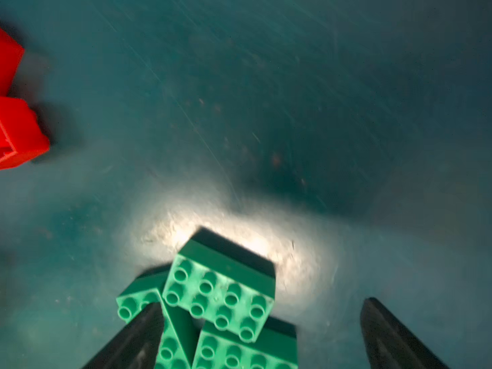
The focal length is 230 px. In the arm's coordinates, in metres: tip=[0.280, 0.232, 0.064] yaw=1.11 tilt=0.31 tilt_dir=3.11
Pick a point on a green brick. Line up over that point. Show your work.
Green brick: pixel (177, 346)
Going straight down, the gripper lands at: (260, 254)
Gap right in the image ≈ -0.053 m
Gap up in the image ≈ -0.057 m
Image right, in the arm's axes = (cos(yaw), sin(yaw)) = (cos(1.11), sin(1.11)) = (0.445, 0.896)
Image up, in the arm's axes = (-sin(yaw), cos(yaw)) = (-0.896, 0.445)
Move = gap right * image right + gap up * image up = -0.053 * (0.445, 0.896) + (-0.057) * (-0.896, 0.445) = (0.027, -0.073) m
Target = tip + move = (0.280, 0.232) + (0.027, -0.073) = (0.307, 0.159) m
Length of the move = sqrt(0.027^2 + (-0.073)^2) = 0.078 m
Lined up already (within 0.02 m)? 0.078 >= 0.02, so no
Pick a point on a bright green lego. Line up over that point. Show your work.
Bright green lego: pixel (226, 293)
Going straight down, the gripper lands at: (260, 254)
Gap right in the image ≈ -0.017 m
Gap up in the image ≈ -0.013 m
Image right, in the arm's axes = (cos(yaw), sin(yaw)) = (cos(1.11), sin(1.11)) = (0.445, 0.896)
Image up, in the arm's axes = (-sin(yaw), cos(yaw)) = (-0.896, 0.445)
Move = gap right * image right + gap up * image up = -0.017 * (0.445, 0.896) + (-0.013) * (-0.896, 0.445) = (0.004, -0.021) m
Target = tip + move = (0.280, 0.232) + (0.004, -0.021) = (0.284, 0.211) m
Length of the move = sqrt(0.004^2 + (-0.021)^2) = 0.021 m
Lined up already (within 0.02 m)? 0.021 >= 0.02, so no
